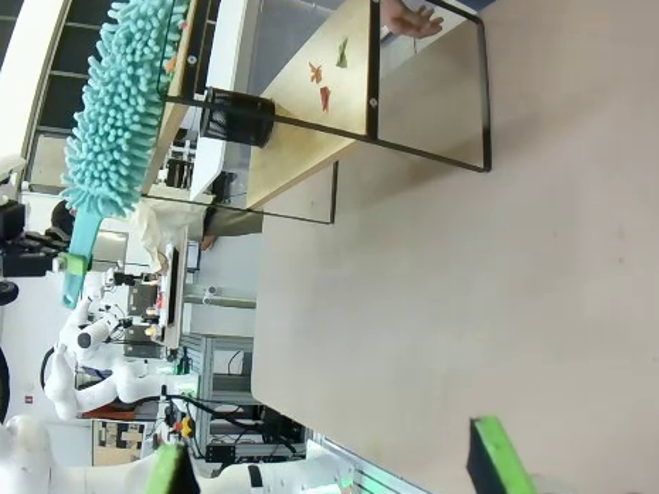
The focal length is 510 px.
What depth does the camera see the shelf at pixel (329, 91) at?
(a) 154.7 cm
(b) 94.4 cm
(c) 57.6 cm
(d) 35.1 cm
c
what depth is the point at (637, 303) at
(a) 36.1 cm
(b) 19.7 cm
a
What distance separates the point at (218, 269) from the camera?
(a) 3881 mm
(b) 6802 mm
a
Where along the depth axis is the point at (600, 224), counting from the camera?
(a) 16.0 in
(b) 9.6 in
a
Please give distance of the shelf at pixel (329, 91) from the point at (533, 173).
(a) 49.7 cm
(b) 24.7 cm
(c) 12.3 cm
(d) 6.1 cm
b
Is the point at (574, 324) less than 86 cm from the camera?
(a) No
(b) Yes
b
